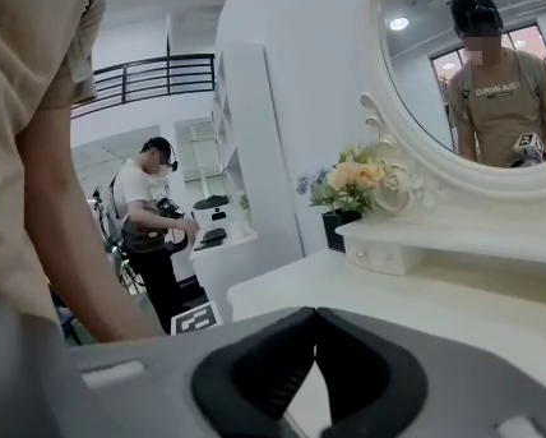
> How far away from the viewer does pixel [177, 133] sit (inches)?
119.0 inches
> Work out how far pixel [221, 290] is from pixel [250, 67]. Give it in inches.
50.7 inches
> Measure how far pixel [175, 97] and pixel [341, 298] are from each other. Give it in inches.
142.4 inches
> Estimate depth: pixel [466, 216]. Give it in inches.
9.9 inches
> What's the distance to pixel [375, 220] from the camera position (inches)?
17.6 inches
